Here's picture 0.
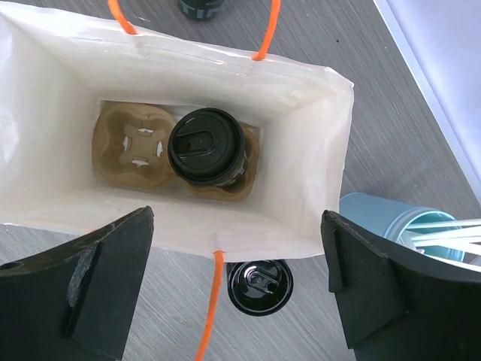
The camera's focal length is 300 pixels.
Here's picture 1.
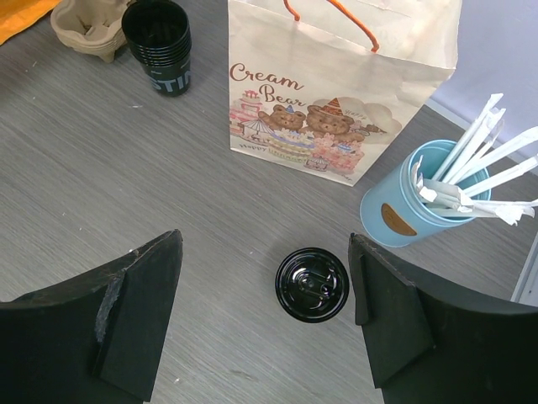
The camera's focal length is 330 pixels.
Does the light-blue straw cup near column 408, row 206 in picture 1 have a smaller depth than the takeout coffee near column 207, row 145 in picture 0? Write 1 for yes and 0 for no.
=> 0
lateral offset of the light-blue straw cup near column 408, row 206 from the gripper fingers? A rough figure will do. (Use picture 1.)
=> 17 cm to the right.
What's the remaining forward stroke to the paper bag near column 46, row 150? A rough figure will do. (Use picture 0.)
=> Roughly 8 cm.
